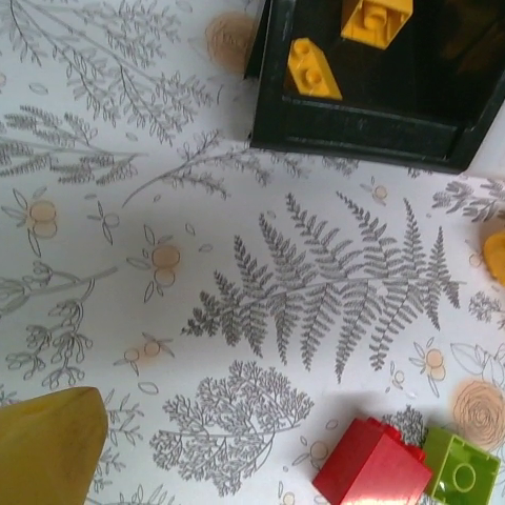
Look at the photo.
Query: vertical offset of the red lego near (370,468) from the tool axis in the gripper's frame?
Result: 0.090 m down
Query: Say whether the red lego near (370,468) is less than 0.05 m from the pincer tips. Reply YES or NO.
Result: NO
